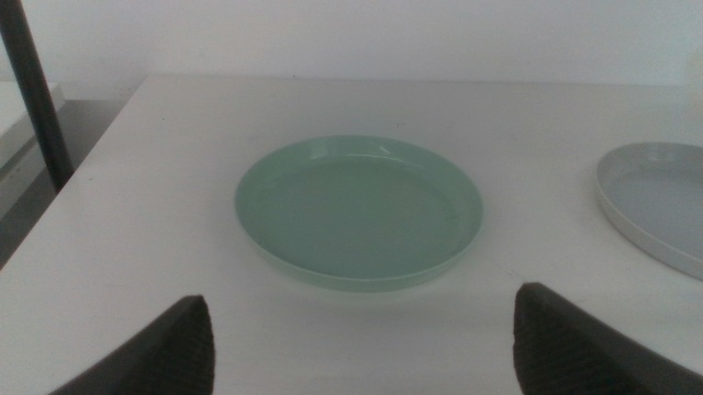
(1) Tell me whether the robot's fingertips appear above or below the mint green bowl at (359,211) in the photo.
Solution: below
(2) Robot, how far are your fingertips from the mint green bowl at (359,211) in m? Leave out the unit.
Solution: 0.262
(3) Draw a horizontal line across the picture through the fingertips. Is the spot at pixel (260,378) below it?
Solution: yes
